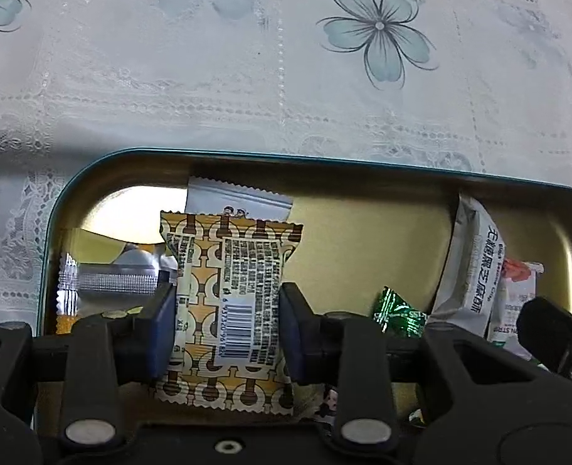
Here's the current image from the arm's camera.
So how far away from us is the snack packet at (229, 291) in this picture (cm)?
15.6
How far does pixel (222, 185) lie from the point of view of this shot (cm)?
21.3
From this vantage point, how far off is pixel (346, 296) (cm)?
23.2
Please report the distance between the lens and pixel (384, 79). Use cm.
26.1
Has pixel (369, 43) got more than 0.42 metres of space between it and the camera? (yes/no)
No
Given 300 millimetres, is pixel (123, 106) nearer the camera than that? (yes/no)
Yes
